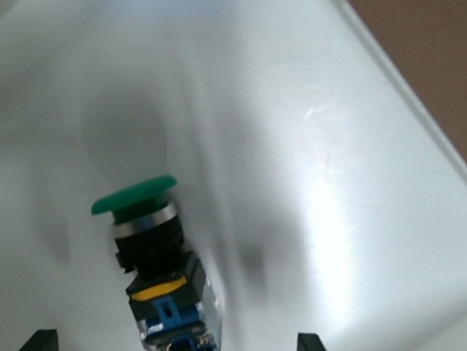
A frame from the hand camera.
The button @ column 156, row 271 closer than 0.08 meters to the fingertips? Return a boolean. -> true
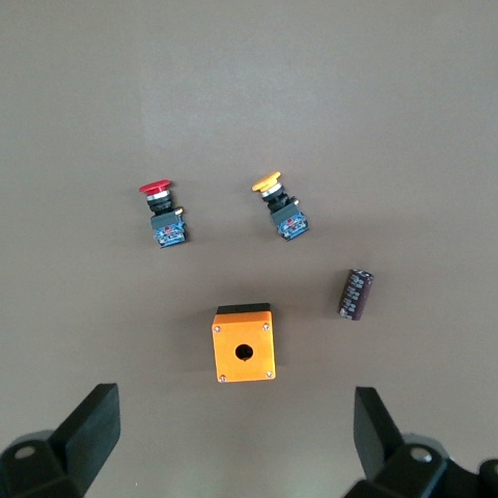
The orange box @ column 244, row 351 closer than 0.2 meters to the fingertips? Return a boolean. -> false
